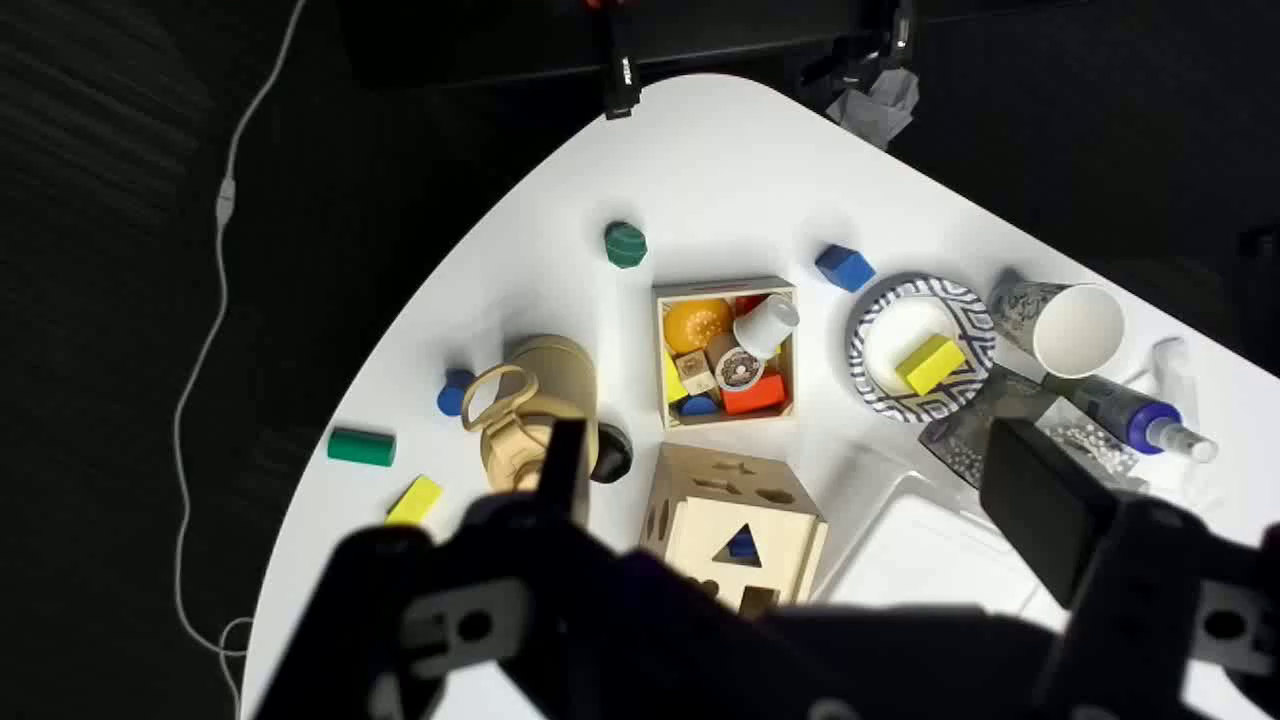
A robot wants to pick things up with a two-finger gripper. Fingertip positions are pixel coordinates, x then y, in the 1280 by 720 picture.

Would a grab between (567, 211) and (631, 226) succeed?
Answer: No

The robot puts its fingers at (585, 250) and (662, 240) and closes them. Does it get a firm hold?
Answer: Yes

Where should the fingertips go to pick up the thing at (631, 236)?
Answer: [[600, 263], [649, 225]]

